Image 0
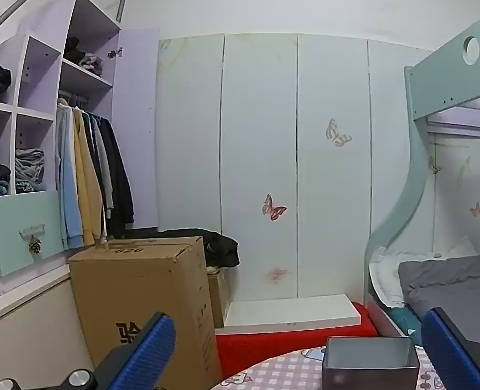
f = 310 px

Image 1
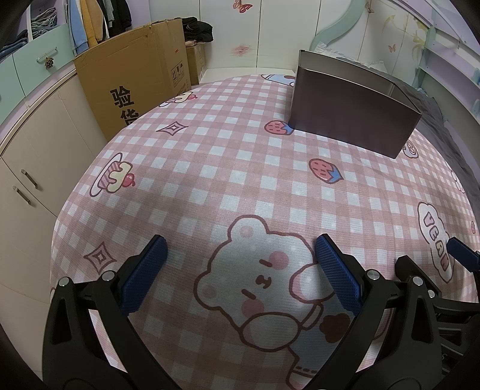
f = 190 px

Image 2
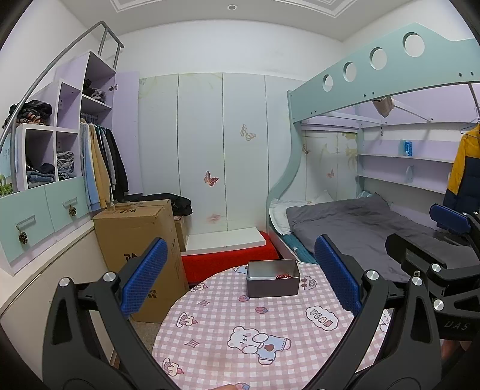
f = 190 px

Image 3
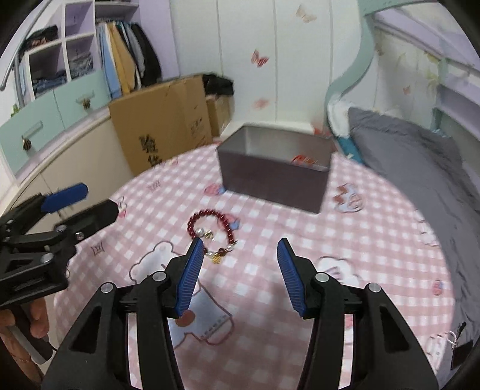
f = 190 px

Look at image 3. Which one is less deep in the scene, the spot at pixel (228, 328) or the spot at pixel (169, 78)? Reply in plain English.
The spot at pixel (228, 328) is the nearer one.
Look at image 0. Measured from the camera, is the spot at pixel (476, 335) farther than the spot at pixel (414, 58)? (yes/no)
no
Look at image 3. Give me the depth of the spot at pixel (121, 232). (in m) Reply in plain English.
I'd say 0.22 metres.
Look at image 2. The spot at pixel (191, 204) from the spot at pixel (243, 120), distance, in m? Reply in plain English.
~0.86 metres
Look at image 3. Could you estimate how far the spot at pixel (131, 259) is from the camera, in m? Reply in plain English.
Estimated at 0.19 metres.
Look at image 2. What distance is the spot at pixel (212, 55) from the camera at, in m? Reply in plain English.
1.42 metres or so.
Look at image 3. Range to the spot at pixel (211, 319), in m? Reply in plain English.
I'd say 0.14 metres.
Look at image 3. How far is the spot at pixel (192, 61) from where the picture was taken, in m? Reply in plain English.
Looks like 1.11 metres.
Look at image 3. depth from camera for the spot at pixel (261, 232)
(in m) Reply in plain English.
Roughly 0.21 metres.
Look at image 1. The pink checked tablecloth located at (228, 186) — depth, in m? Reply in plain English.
Its depth is about 0.14 metres.
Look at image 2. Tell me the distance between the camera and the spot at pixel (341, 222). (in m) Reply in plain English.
1.28 metres from the camera.
